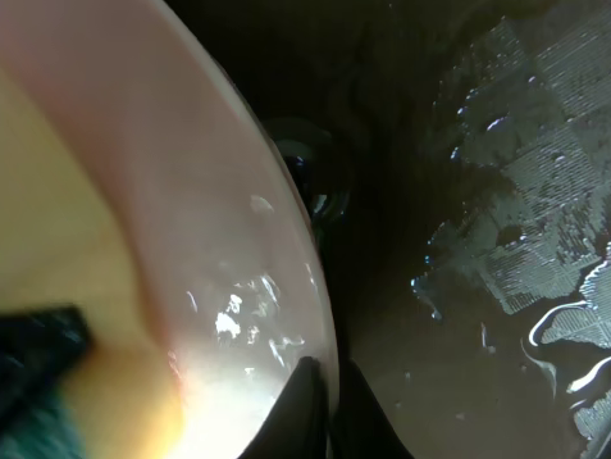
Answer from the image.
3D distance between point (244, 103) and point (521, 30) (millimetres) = 53
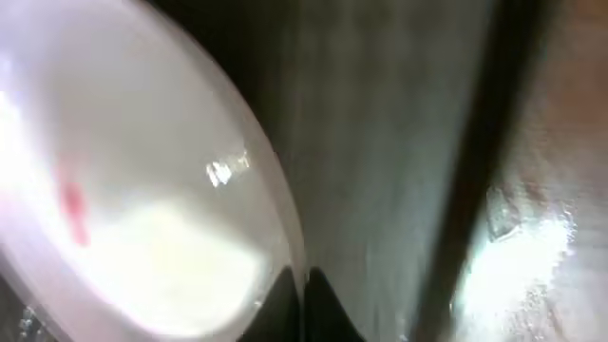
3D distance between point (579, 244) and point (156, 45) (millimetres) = 199
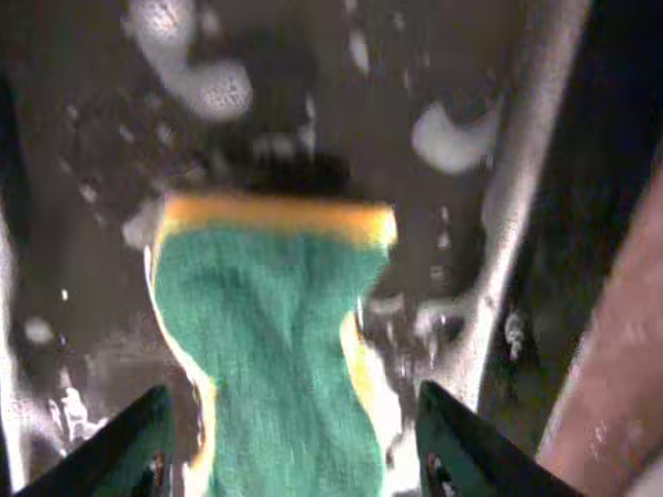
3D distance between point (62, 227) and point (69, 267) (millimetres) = 14
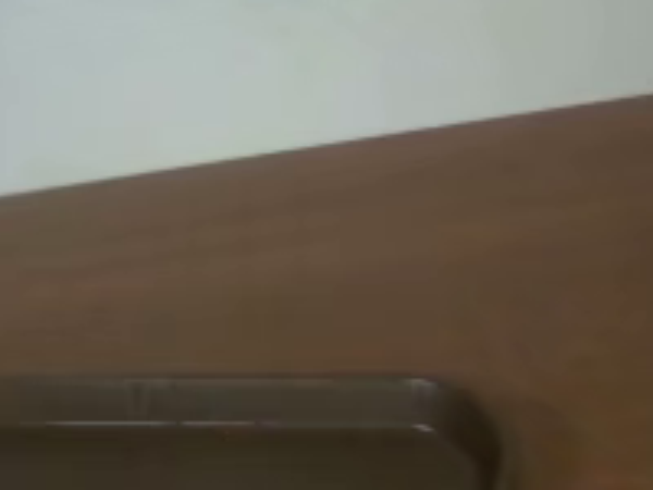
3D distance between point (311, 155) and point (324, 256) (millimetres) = 125
